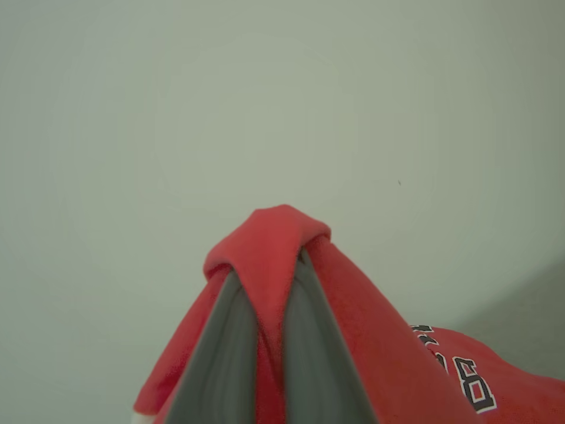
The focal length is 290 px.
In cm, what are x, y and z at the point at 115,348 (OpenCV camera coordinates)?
(-24.1, 19.9, 39.9)

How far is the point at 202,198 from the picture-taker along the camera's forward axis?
15.21 inches

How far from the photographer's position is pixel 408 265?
1.603 feet

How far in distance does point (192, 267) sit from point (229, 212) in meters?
0.10

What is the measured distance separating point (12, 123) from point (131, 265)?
231 millimetres

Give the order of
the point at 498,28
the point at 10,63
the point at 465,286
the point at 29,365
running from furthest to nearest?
the point at 465,286
the point at 498,28
the point at 29,365
the point at 10,63

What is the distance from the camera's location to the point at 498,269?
0.53 meters

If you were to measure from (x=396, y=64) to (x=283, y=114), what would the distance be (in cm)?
17.5

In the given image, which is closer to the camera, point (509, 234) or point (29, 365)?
point (29, 365)

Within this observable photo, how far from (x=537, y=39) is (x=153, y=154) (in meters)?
0.61

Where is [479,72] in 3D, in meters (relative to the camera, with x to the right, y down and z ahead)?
(0.297, -0.210, 0.448)

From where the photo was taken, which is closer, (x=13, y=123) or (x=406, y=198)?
(x=13, y=123)

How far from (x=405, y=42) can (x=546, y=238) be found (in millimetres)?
438

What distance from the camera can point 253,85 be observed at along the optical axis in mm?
371

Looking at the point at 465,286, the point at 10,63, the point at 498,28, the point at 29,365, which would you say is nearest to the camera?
the point at 10,63

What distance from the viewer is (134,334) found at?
402 millimetres

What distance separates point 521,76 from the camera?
470 mm

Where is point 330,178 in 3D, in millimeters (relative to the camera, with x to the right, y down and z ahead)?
(70, -48, 426)

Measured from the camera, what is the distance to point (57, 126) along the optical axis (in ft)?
1.10

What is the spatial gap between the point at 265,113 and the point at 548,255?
1.919 feet

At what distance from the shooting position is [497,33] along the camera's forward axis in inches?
17.39

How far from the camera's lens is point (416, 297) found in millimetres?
505
